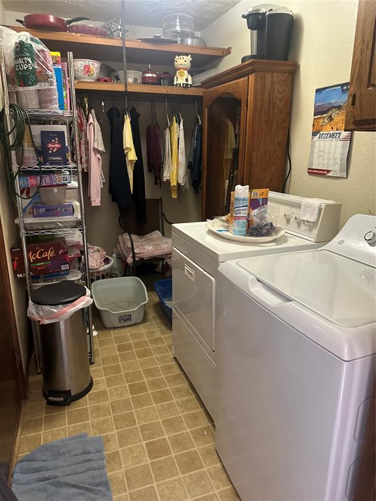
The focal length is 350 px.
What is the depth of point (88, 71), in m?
2.793
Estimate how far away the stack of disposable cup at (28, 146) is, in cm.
189.7
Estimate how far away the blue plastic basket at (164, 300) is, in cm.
292.6
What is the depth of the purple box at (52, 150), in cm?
193.8
